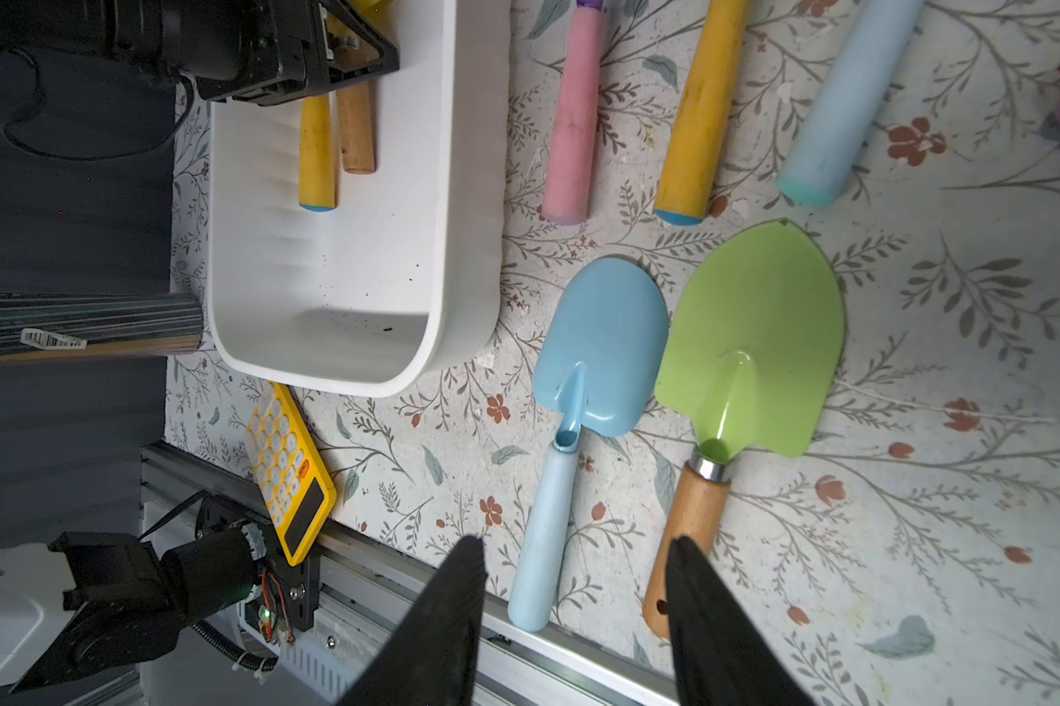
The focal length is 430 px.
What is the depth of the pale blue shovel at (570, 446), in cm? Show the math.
Actual span ≈ 20.0 cm
Endpoints: (512, 622), (632, 263)
Span in the image = √((632 - 512)² + (622 - 263)²) = 379 px
Depth = focal length × actual span / span in the image = 430 × 20.0 / 379 = 22.7 cm
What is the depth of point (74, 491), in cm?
51.6
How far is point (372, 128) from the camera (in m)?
0.338
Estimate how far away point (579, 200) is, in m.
0.235
